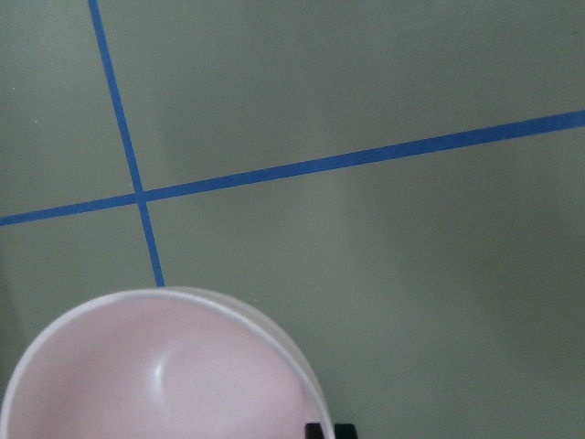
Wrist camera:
Of point (486, 299) and point (568, 54), the one with the larger depth is point (486, 299).
Of point (442, 146) and point (118, 118), the lower depth value goes to point (442, 146).
Looking at point (535, 278) and point (147, 144), the one further back is point (147, 144).
The depth of point (448, 129) is 29.4 centimeters.
